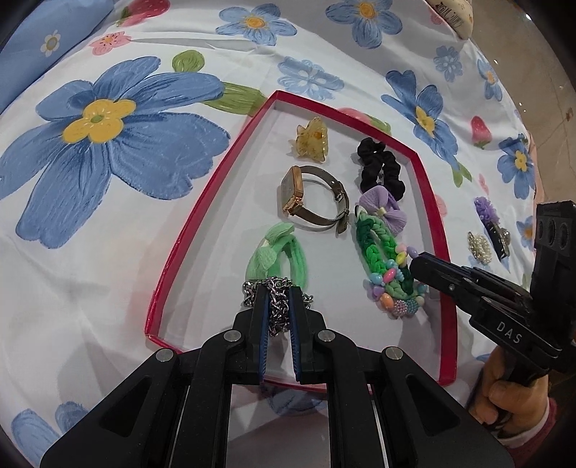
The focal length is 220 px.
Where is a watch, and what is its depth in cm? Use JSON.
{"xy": [292, 187], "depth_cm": 15.9}
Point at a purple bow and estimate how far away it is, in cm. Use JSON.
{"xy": [378, 202], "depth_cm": 18.7}
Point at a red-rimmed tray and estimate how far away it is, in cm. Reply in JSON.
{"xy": [283, 109], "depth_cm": 24.6}
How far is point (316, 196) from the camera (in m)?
0.190
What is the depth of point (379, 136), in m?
0.254
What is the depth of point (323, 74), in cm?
29.4
